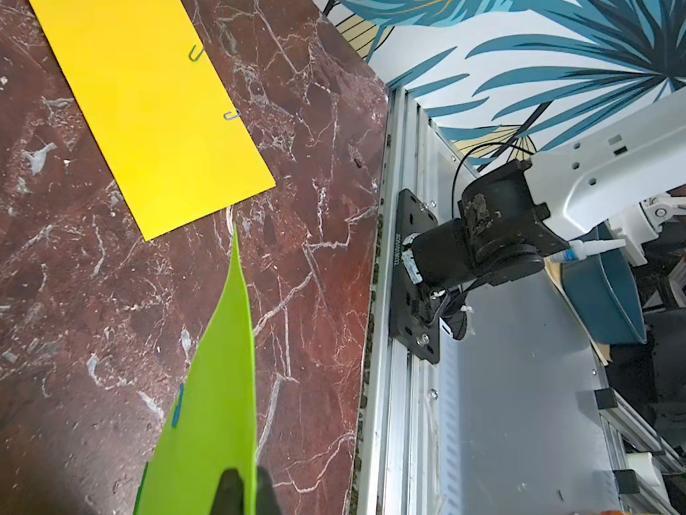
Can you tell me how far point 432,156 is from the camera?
0.707 metres

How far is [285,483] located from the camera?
309 millimetres

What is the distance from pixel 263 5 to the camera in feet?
1.636

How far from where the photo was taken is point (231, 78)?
41.1cm

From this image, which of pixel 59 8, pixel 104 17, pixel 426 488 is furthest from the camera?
pixel 426 488

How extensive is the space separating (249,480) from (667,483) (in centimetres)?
108.9

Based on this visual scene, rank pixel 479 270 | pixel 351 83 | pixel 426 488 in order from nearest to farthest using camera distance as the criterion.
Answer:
pixel 426 488
pixel 479 270
pixel 351 83

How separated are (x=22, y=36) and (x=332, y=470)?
363mm

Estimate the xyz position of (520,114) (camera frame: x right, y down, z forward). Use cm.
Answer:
(26.1, -20.9, 76.1)

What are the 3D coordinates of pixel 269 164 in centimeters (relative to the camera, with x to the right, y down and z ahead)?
(-7.2, -8.3, 41.3)

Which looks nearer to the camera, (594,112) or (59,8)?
(59,8)

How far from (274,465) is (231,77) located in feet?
1.043

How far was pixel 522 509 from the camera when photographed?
53.4 cm

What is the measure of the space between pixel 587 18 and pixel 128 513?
729 mm

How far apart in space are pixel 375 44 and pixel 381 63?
0.099 ft

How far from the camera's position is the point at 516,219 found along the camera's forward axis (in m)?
0.438

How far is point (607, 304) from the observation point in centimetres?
87.7

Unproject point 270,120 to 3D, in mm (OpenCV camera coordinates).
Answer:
(-75, -128, 435)

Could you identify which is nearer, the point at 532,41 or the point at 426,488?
the point at 426,488

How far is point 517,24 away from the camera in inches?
25.78

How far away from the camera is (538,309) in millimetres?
793

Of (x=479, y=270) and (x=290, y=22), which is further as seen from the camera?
(x=290, y=22)
